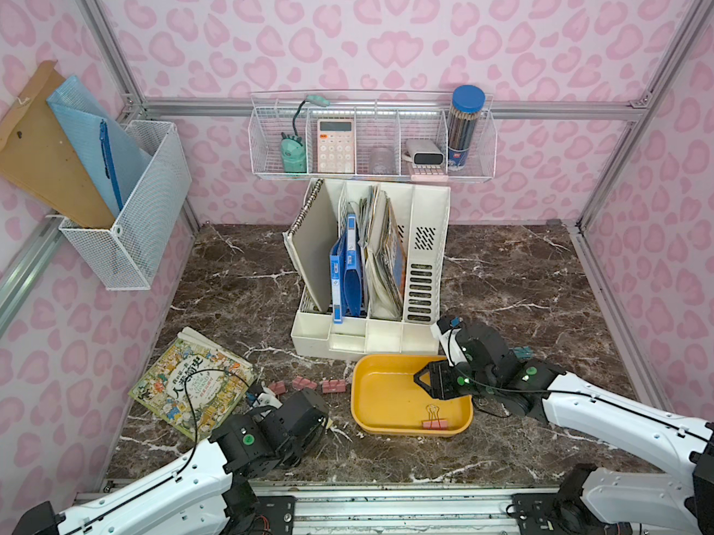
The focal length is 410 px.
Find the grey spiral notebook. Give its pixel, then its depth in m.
(309, 235), 0.830 m
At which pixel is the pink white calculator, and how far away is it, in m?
(335, 144), 0.968 m
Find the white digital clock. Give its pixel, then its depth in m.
(423, 154), 0.886 m
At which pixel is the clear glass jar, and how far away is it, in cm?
(381, 160), 97.2 cm
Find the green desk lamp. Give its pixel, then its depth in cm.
(293, 151), 92.4 cm
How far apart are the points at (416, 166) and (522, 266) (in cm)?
44.2
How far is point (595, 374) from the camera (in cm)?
93.0
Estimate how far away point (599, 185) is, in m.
1.146
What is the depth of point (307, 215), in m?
0.872
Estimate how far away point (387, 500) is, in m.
0.778
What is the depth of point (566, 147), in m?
1.078
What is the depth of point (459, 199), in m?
1.208
